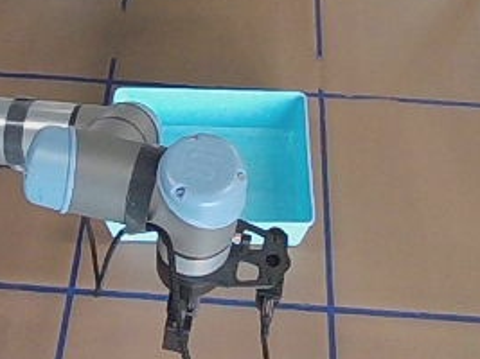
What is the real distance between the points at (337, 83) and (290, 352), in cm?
51.2
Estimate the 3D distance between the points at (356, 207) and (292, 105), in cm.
20.2
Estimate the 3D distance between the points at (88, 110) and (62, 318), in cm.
43.9
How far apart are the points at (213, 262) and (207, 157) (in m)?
0.133
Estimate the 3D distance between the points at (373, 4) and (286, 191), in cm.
48.7
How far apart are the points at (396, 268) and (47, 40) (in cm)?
76.9
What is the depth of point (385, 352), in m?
0.971
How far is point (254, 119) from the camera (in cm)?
118.2
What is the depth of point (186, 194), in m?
0.538
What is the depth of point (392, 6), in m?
1.371
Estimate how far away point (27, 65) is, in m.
1.277
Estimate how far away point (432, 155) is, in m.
1.163
